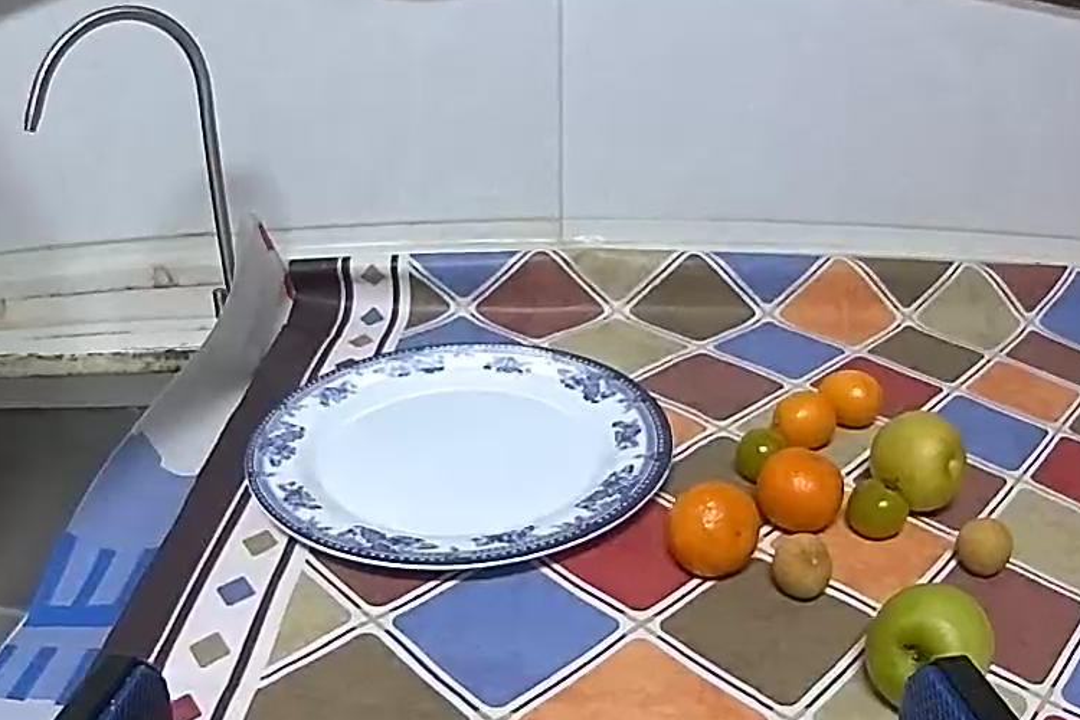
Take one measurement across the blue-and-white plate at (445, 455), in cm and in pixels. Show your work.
True span ≈ 21.7 cm
Edges: (246, 456), (670, 456)
Span in pixels = 670 − 246 = 424 px
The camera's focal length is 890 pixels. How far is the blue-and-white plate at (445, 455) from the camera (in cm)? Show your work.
Depth = focal length × true span / span in pixels = 890 × 21.7 / 424 = 45.5 cm
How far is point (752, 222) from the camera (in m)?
0.64
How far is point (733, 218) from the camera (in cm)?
63.5
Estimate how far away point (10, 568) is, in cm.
43.1
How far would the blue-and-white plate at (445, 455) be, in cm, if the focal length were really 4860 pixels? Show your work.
Depth = focal length × true span / span in pixels = 4860 × 21.7 / 424 = 248.7 cm
